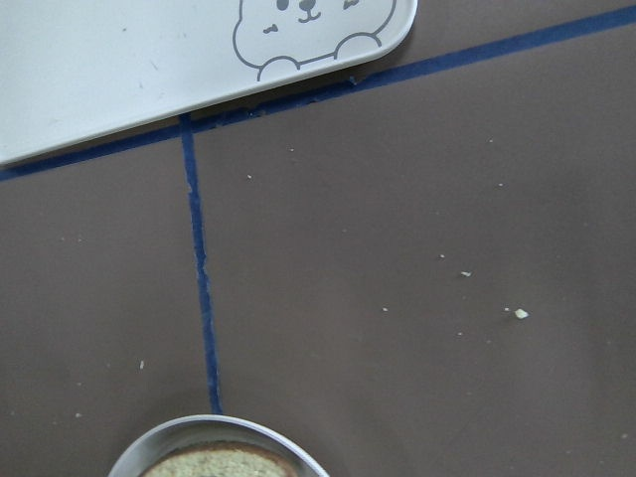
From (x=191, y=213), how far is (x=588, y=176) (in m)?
0.26

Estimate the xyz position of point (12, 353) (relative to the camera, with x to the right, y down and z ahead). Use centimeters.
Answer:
(-26.0, 9.8, 38.7)

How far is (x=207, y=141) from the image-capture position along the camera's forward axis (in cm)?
33.9

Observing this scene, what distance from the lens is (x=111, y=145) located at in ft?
1.19

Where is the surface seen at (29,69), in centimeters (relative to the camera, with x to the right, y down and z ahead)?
(-24.6, -14.2, 38.8)

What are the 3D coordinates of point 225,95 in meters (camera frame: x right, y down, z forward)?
(-0.067, -0.100, 0.325)

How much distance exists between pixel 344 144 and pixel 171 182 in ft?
0.45

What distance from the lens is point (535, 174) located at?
27.6 cm

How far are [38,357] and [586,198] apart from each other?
0.42 metres

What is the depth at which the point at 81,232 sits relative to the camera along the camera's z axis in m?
0.37

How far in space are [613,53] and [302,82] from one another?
190 mm

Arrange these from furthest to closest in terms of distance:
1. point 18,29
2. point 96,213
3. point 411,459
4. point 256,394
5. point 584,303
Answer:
1. point 18,29
2. point 96,213
3. point 256,394
4. point 411,459
5. point 584,303

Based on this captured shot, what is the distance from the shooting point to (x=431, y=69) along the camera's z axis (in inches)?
11.59

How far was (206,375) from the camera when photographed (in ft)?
1.10

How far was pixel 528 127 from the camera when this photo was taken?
278 millimetres

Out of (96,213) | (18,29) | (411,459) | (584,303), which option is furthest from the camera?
(18,29)

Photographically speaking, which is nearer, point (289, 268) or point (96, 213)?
point (289, 268)

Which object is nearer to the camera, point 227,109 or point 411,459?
point 411,459

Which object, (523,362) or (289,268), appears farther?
(289,268)

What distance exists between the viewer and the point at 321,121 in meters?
0.32

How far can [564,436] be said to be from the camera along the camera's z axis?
26.8cm

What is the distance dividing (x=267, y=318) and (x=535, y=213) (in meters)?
0.19

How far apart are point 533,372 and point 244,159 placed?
23.4 cm
